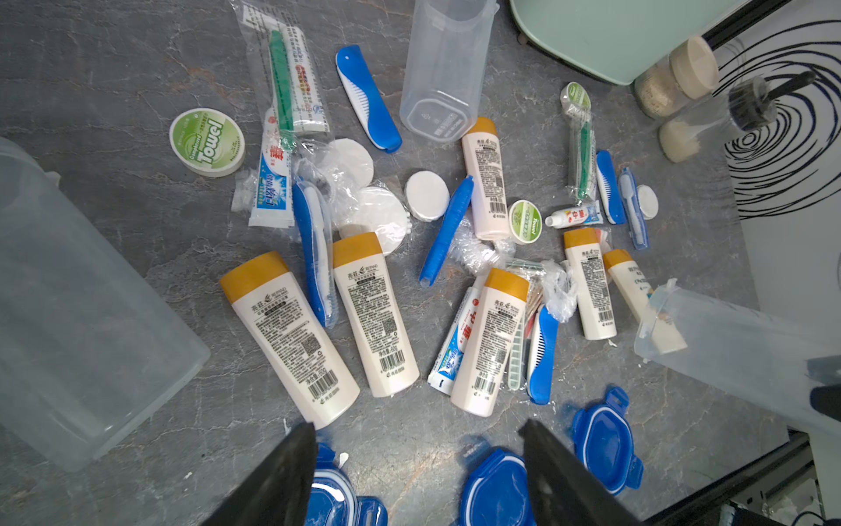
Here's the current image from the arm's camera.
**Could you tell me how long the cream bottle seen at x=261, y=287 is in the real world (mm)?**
~118 mm.

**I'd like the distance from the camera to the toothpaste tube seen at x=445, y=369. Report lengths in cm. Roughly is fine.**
~26 cm.

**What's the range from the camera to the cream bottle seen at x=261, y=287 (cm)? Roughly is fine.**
~20 cm.

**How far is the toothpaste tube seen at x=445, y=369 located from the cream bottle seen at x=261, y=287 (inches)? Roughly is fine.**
~6 in.

